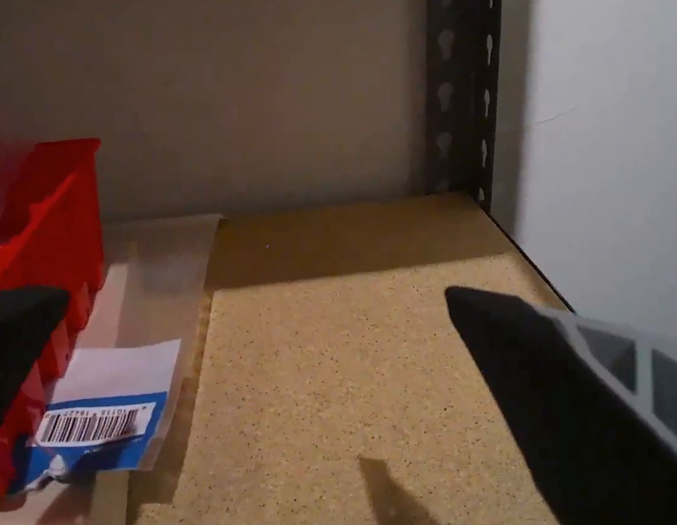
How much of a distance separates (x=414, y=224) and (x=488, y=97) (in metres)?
0.10

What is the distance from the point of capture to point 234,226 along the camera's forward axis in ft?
1.42

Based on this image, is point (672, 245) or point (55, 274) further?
point (672, 245)

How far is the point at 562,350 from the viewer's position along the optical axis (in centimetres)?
8.8

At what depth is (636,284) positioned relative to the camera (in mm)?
590

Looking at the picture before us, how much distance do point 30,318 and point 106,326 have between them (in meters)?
0.19

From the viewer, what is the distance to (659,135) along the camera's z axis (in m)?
0.50

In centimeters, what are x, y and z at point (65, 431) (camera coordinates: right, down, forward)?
(-9.7, 6.4, 21.5)

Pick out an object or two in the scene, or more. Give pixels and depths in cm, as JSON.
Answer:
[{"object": "red bin", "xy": [62, 214], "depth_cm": 22.0}, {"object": "labelled packet", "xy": [109, 412], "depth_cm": 22.4}]

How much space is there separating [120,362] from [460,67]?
0.987ft

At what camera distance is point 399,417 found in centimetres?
28.8

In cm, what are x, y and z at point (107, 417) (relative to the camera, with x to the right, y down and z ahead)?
(-8.4, 5.9, 22.2)

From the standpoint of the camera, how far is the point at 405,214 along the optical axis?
44.1cm

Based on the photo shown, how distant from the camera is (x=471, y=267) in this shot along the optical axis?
1.257 ft

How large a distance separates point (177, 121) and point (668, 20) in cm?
38.4

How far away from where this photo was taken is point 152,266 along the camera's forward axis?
0.31m

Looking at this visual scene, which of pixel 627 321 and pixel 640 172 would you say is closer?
pixel 640 172

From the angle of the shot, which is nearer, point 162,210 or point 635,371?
point 635,371
